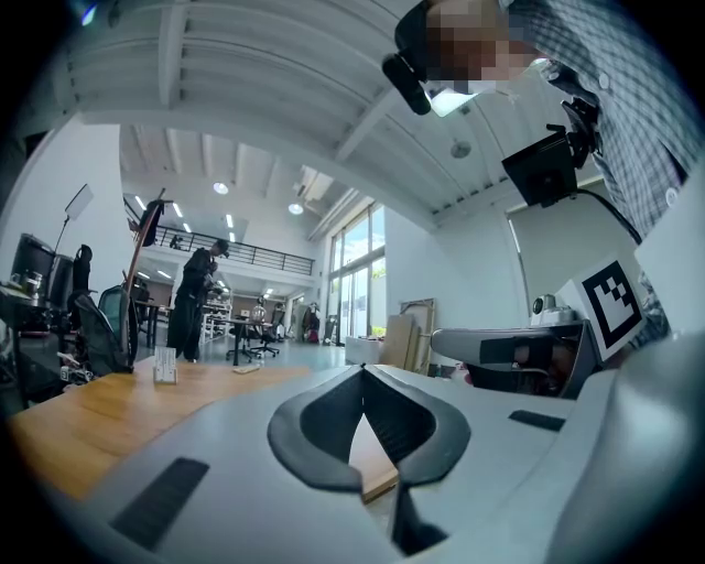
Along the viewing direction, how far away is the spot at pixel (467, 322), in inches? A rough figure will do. 80 in
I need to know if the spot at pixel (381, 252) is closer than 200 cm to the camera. No
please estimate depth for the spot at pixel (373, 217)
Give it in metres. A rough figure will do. 4.47 m
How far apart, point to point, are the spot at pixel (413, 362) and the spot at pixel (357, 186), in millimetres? 2624 mm
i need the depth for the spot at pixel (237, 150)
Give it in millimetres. 3105 mm
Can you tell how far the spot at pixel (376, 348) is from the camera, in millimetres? 2735 mm
